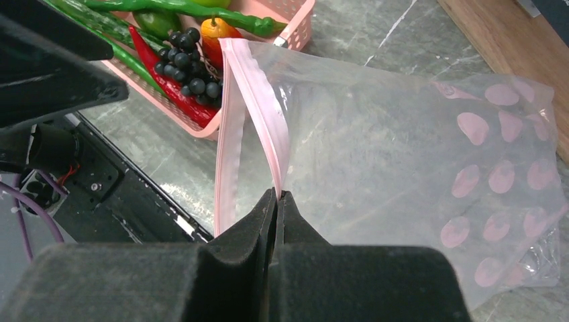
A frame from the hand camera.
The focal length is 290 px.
Question: Find the real distance, not the image one, between the spot at (512, 84) and the spot at (455, 221). (in cm) Return JSON.
Answer: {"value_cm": 17.3}

Question: What margin of depth does the spot at (455, 221) have over the spot at (241, 75), in cm? Return JSON.
Answer: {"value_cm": 18.9}

Question: What's the camera's distance to the spot at (522, 225), in cm? Return JSON.
Answer: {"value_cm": 32.0}

Question: Does the camera see the spot at (105, 282) at a greater distance than the spot at (512, 84)? Return JSON.
Answer: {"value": false}

Question: Now find how far the spot at (229, 16) is from the spot at (434, 212). (in cm) Return JSON.
Answer: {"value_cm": 35.2}

Question: Report the depth value at the spot at (434, 212). (in cm) Return JSON.
Answer: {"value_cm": 33.8}

